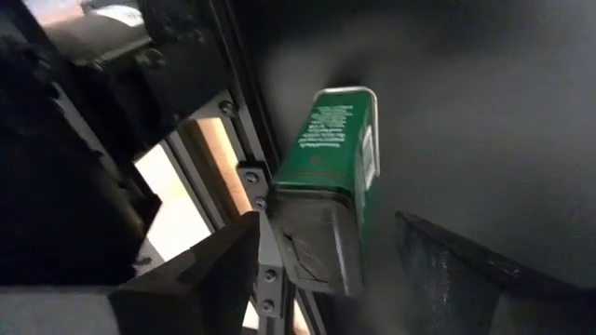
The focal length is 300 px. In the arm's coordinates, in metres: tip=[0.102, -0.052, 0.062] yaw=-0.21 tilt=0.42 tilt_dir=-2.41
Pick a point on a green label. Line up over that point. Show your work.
Green label: pixel (331, 158)
Spot straight below the gripper: (328, 222)
Offset right in the picture ≈ -0.002 m
Offset up in the picture ≈ 0.021 m
Picture right, in the arm's axes = (cos(yaw), sin(yaw)) = (cos(-0.21), sin(-0.21)) = (0.978, -0.208)
Picture up, in the arm's axes = (-sin(yaw), cos(yaw)) = (0.208, 0.978)
Move = offset right · picture right + offset up · picture up = -0.002 · (0.978, -0.208) + 0.021 · (0.208, 0.978) = (0.002, 0.021) m
Target = tip + move = (0.102, -0.052) + (0.002, 0.021) = (0.104, -0.031) m
Distance to move = √(0.002² + 0.021²) = 0.021 m
Lined up before the move (within 0.02 m)? 0.021 ≥ 0.02, so no
